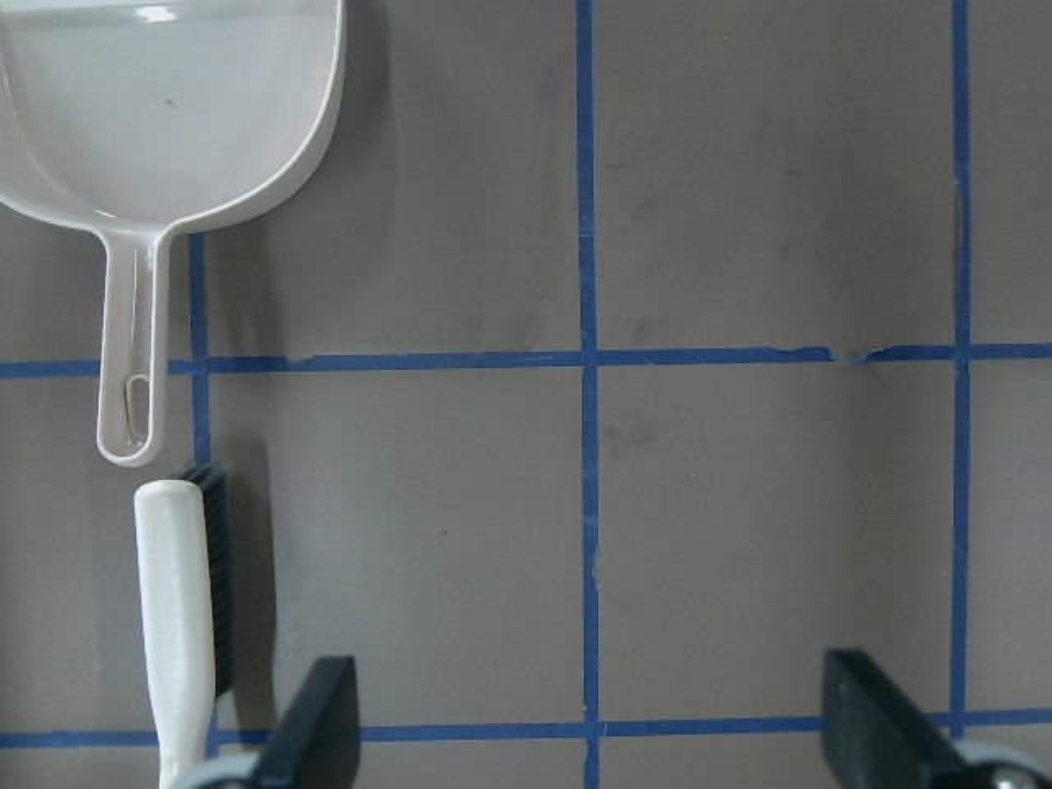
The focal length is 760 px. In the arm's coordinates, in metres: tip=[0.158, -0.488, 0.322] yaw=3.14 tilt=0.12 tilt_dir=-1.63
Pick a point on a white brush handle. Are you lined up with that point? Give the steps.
White brush handle: pixel (170, 510)
Where the gripper would land: (548, 497)
Offset right in the picture ≈ -0.216 m
Offset up in the picture ≈ 0.002 m
Picture right, in the arm's axes = (cos(yaw), sin(yaw)) = (cos(3.14), sin(3.14)) = (-1.000, 0.002)
Picture up, in the arm's axes = (-sin(yaw), cos(yaw)) = (-0.002, -1.000)
Move = offset right × picture right + offset up × picture up = -0.216 × (-1.000, 0.002) + 0.002 × (-0.002, -1.000) = (0.216, -0.002) m
New position = tip + move = (0.158, -0.488) + (0.216, -0.002) = (0.374, -0.490) m
Length of the move = √(0.216² + (-0.002)²) = 0.216 m
Lined up (within 0.02 m)? 0.216 ≥ 0.02, so no
